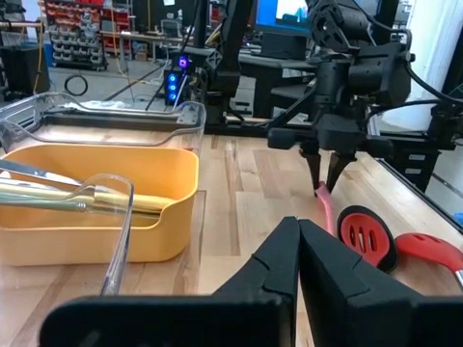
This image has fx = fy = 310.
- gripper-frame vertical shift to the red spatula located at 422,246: Down by 15 cm.
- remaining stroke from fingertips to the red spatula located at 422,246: 22 cm.
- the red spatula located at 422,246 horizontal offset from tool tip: Right by 17 cm.
